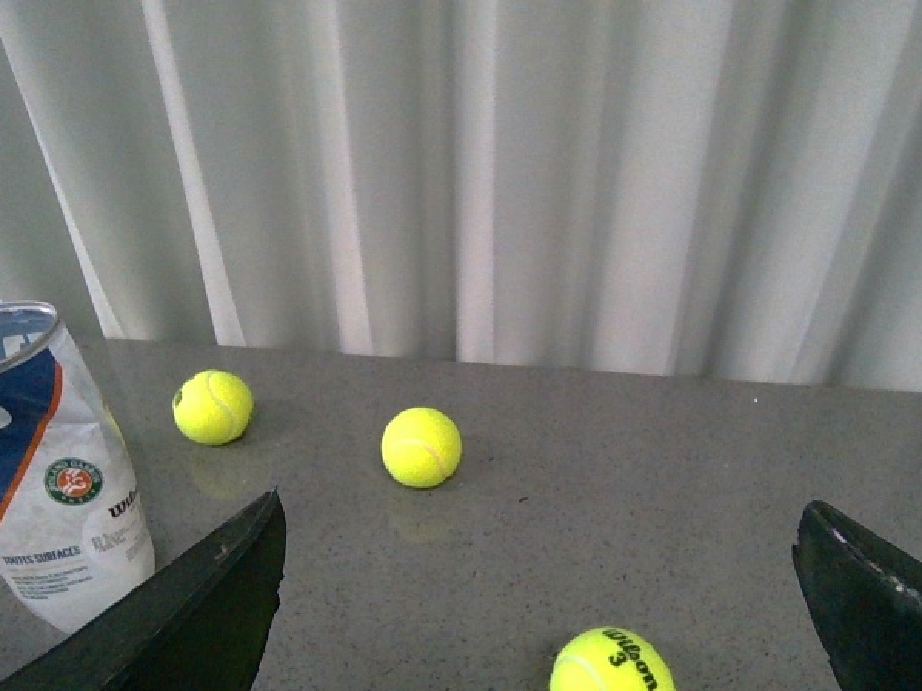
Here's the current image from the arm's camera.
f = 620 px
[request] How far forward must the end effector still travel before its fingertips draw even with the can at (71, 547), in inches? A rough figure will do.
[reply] 7in
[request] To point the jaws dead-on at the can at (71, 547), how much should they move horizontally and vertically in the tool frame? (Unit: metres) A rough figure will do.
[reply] Left: 0.23m, down: 0.18m
